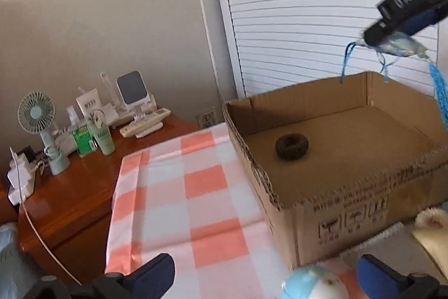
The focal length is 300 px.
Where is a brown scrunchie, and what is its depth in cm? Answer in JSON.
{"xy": [291, 145], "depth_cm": 38.3}
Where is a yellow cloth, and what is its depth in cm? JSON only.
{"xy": [443, 242], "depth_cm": 20.0}
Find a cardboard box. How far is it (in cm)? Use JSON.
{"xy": [388, 194], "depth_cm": 23.5}
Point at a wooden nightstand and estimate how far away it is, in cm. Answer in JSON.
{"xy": [71, 182], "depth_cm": 55.6}
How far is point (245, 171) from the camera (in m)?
0.35
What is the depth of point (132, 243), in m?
0.30
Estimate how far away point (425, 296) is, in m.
0.08
